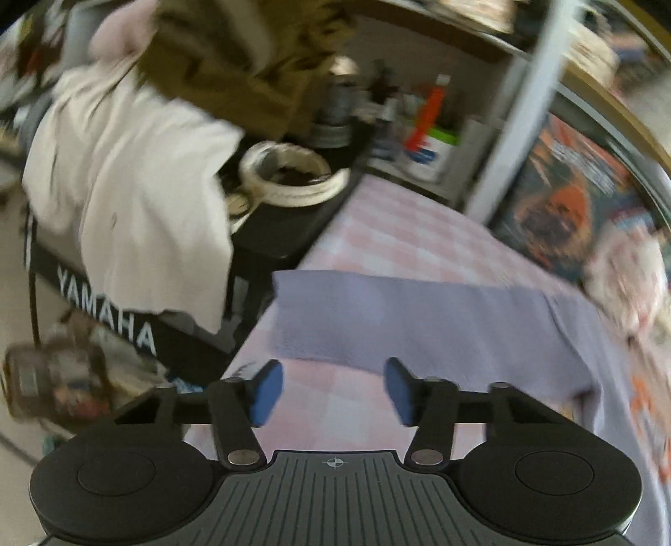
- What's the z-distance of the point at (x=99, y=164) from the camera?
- 0.211 m
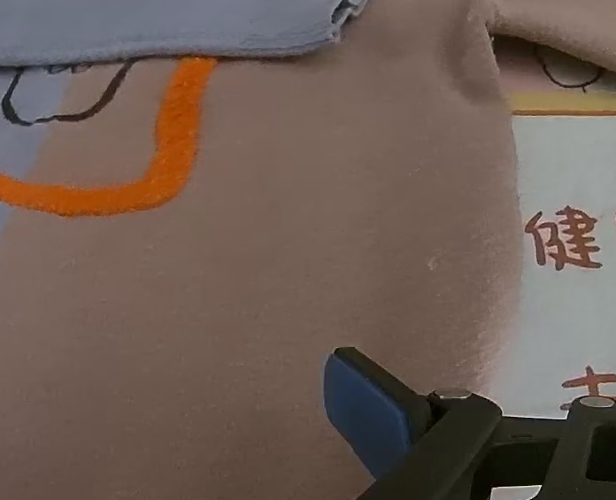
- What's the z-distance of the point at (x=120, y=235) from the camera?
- 0.224 m
